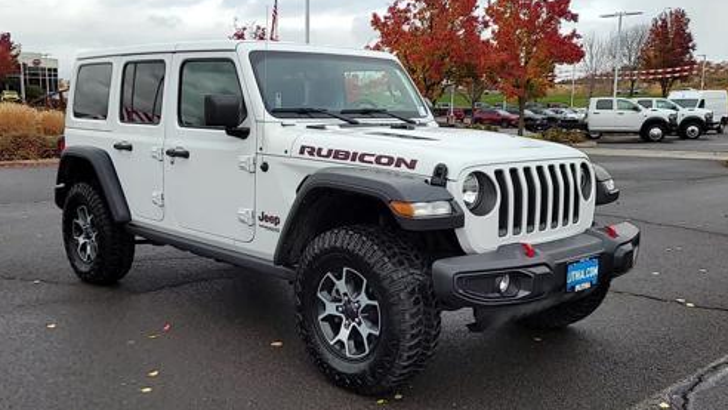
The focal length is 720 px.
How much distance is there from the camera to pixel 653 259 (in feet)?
24.6

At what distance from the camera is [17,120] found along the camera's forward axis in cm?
2007

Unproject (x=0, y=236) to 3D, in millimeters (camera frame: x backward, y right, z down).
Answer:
(-8258, -4287, 365)

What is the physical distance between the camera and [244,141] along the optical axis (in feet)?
14.6

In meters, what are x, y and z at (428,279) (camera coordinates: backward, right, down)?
(-3.61, 0.32, 0.37)

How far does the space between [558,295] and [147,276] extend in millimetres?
4075

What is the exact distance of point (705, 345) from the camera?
4873 millimetres

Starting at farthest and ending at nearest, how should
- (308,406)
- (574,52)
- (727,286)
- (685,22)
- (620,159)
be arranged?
(685,22), (574,52), (620,159), (727,286), (308,406)

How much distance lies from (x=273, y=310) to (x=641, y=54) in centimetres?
6245

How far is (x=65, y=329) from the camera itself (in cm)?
491

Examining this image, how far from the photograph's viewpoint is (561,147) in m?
4.40

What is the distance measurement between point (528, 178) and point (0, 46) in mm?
51913

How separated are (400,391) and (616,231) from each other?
1614mm

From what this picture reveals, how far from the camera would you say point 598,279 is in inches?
157

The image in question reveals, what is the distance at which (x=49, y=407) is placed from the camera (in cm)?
363

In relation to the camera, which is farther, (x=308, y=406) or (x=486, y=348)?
(x=486, y=348)

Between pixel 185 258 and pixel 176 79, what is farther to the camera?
pixel 185 258

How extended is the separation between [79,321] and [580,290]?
11.4 ft

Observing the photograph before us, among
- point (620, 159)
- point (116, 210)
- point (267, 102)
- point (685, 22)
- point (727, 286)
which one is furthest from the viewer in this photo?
point (685, 22)

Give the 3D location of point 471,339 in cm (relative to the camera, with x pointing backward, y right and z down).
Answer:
(-491, 73, 92)

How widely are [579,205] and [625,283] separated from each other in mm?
2600

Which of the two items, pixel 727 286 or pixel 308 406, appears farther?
pixel 727 286

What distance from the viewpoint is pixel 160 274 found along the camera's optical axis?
654cm
